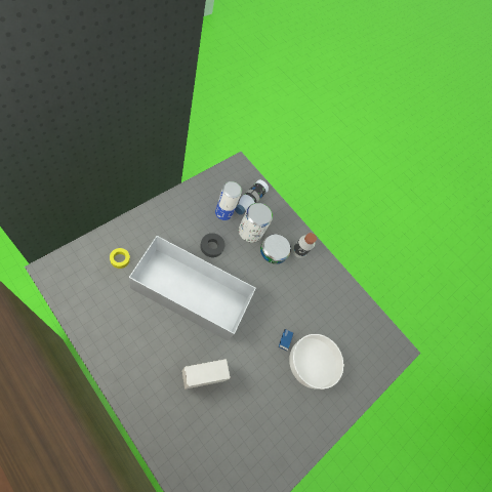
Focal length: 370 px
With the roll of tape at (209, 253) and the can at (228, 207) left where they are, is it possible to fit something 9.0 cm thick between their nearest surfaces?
no
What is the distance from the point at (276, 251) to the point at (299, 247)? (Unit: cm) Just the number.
6.8
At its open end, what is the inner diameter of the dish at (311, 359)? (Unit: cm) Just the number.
12.9
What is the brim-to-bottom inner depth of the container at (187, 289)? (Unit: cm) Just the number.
8.4
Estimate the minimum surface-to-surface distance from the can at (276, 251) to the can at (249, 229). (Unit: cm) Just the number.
1.1
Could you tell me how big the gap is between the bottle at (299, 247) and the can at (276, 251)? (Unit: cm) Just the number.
1.5
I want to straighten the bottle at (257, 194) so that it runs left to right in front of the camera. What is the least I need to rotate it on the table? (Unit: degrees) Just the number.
53
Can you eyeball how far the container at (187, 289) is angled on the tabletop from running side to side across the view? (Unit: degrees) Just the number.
24
